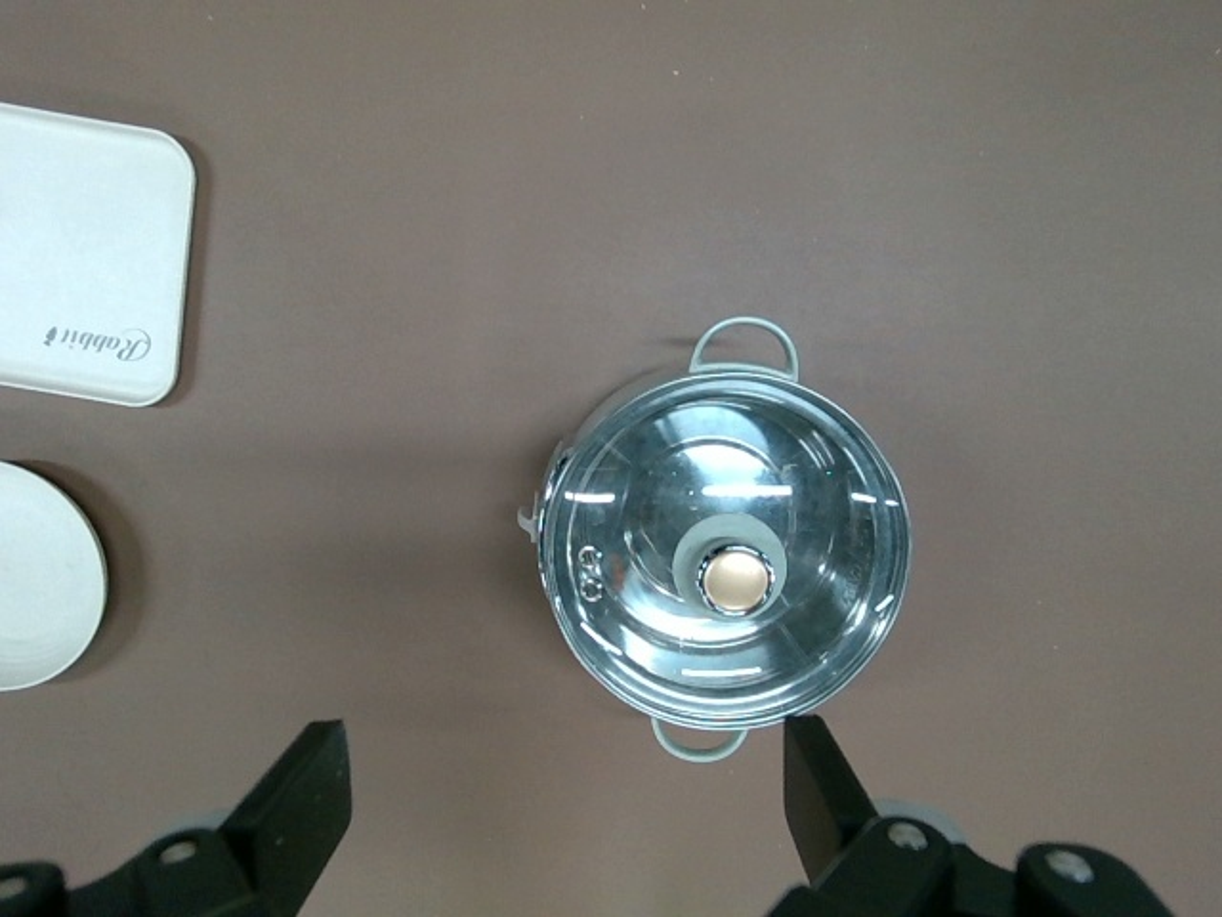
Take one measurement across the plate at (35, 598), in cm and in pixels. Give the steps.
Physical size ~ 16.4 cm
Opposite edges: (54, 486), (54, 677)
Size in pixels = 677 - 486 = 191 px
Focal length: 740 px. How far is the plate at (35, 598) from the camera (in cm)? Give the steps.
Distance from the camera = focal length * physical size / size in pixels = 740 * 16.4 / 191 = 63.5 cm
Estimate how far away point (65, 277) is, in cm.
59.3
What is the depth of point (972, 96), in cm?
56.7
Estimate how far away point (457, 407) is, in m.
0.606
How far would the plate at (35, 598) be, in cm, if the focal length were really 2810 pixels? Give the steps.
Distance from the camera = focal length * physical size / size in pixels = 2810 * 16.4 / 191 = 241.3 cm
